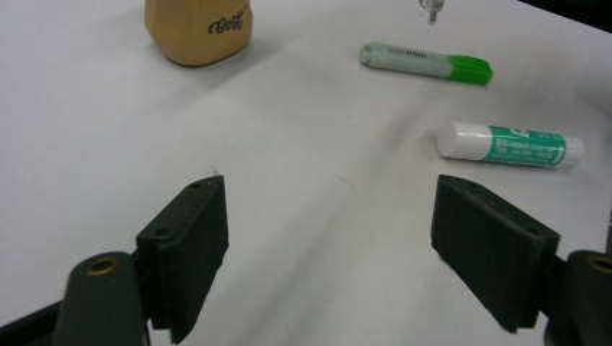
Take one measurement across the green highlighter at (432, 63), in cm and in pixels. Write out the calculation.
True size: about 12.0 cm
Endpoints: (361, 52), (490, 73)
Size in the image = sqrt((490 - 361)^2 + (73 - 52)^2) = 131 px
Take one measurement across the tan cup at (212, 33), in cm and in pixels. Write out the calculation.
True size: about 7.7 cm
Endpoints: (149, 33), (250, 33)
Size in the image = 250 - 149 = 101 px
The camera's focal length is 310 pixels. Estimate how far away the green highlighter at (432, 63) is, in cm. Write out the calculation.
Distance = focal length * true size / size in the image = 310 * 12.0 / 131 = 28.4 cm
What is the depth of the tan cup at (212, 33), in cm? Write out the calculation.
Distance = focal length * true size / size in the image = 310 * 7.7 / 101 = 23.6 cm
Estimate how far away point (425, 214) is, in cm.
19.4
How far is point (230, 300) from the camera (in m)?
0.149
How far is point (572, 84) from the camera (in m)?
0.314
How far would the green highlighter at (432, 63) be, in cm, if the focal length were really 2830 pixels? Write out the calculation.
Distance = focal length * true size / size in the image = 2830 * 12.0 / 131 = 259.2 cm
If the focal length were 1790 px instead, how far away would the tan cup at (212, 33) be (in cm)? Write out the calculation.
Distance = focal length * true size / size in the image = 1790 * 7.7 / 101 = 136.5 cm
